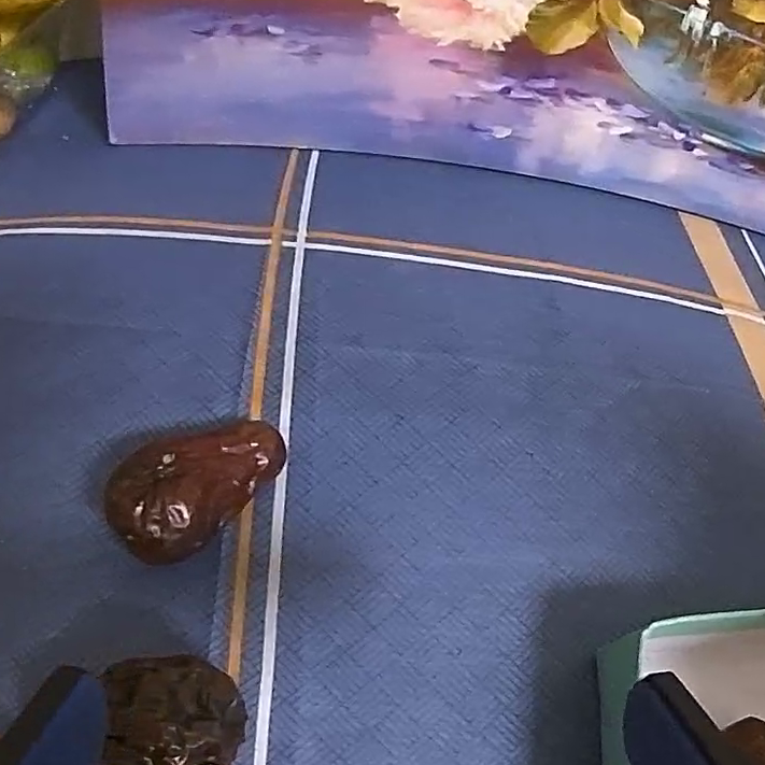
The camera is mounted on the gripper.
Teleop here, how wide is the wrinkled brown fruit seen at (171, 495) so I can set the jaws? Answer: 1.2 in
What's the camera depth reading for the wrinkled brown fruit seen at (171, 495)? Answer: 6.8 in
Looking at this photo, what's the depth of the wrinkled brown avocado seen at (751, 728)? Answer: 6.6 in
